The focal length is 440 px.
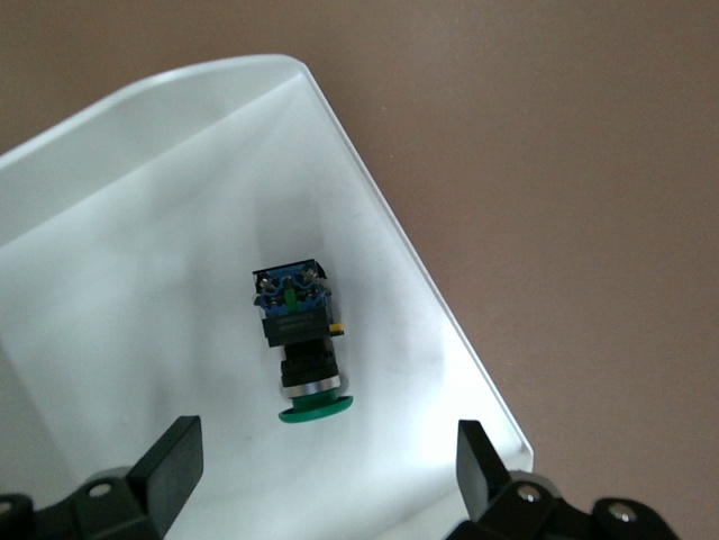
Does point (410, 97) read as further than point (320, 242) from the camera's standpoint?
Yes

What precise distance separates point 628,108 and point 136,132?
32.6 centimetres

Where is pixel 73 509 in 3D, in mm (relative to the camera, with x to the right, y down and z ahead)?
(-67, 55, 100)

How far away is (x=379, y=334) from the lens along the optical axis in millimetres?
244

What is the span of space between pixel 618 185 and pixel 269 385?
27.5 centimetres

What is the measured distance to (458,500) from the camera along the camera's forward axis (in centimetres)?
22.9

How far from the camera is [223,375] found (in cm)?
24.7

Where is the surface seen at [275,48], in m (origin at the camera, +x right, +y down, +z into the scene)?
(-0.066, -0.170, 0.330)

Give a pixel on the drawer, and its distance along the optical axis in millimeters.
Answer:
(134, 226), 256 millimeters

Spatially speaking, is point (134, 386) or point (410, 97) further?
point (410, 97)

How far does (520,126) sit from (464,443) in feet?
0.832

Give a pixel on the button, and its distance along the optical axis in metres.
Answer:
(300, 336), 0.220 metres

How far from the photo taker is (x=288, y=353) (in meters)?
0.222

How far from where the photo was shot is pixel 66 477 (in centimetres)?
24.3

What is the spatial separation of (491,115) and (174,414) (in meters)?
0.289

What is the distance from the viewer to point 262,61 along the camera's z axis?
9.23 inches

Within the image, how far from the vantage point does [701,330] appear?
301 millimetres

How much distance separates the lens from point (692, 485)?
0.296 m
